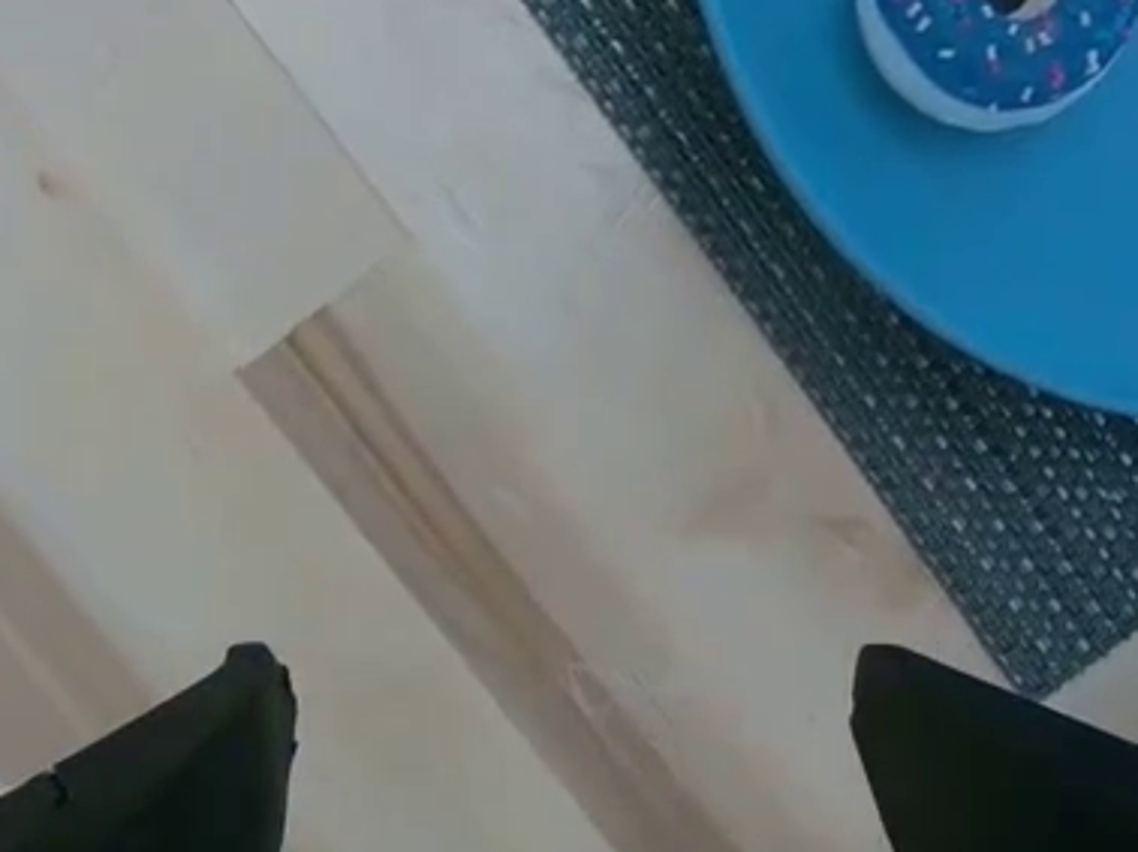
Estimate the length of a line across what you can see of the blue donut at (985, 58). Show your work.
Real span ≈ 4.1 cm
Edges: (871, 49), (1121, 49)
Span in the image = 1121 - 871 = 250 px
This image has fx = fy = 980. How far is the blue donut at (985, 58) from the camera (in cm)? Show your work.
Depth = focal length * real span / span in the image = 980 * 4.1 / 250 = 16.1 cm
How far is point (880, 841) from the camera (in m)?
0.20
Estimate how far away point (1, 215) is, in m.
0.18
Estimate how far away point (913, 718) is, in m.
0.09
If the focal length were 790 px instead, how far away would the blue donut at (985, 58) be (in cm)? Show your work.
Depth = focal length * real span / span in the image = 790 * 4.1 / 250 = 13.0 cm
